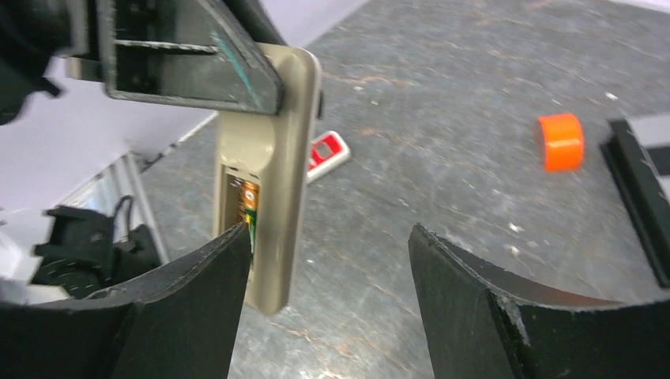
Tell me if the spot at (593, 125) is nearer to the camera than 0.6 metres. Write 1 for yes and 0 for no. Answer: 1
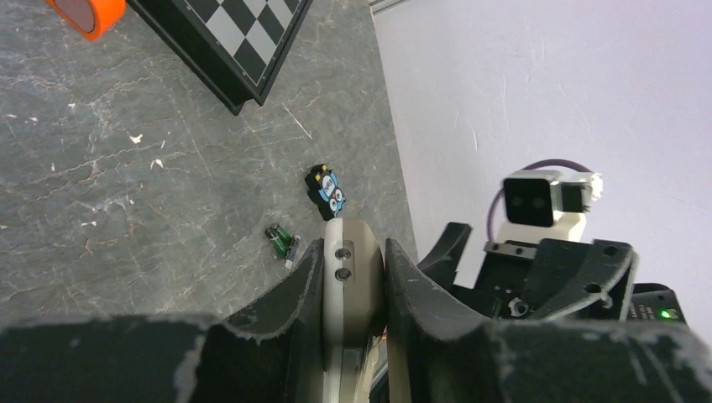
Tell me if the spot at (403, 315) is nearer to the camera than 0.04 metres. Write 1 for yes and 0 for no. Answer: 0
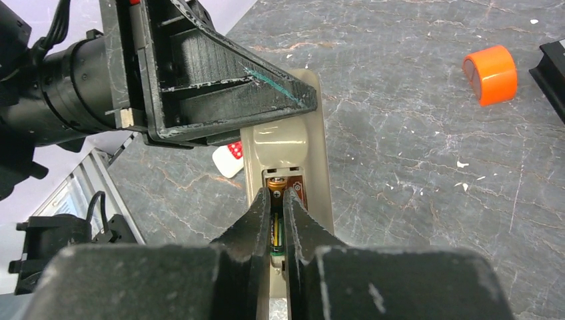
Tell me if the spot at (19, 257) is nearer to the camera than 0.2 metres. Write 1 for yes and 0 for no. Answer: 0
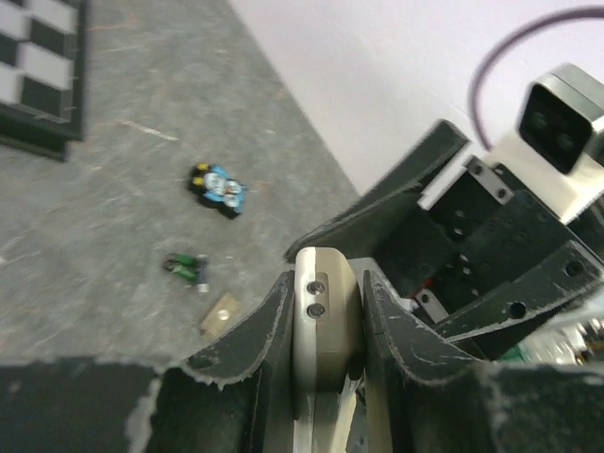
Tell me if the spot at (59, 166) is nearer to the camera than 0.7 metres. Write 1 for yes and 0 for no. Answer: 1
